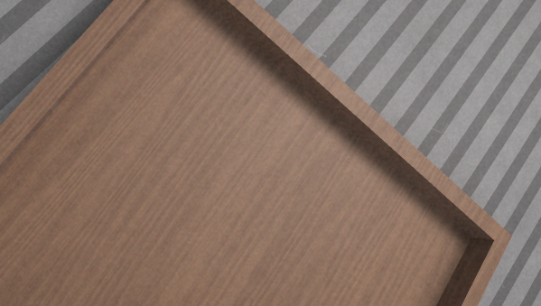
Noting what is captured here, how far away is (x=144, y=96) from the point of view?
15.9cm

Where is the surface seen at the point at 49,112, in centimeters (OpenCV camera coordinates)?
(-6.5, -1.2, 14.1)

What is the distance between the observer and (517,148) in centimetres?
22.7

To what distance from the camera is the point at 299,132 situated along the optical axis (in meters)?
0.181

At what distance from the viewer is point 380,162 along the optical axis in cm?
19.4

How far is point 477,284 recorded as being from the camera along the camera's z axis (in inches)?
7.59

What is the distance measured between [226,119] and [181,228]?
4.0cm

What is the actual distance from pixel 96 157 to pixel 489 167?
0.542ft

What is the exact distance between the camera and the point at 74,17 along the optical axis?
0.155 meters

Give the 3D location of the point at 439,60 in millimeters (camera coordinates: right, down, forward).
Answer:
(72, -40, 213)

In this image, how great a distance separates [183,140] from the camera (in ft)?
0.536

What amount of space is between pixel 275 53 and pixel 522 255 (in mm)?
146

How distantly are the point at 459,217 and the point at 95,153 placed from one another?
0.141m

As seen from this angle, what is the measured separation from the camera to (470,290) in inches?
7.53
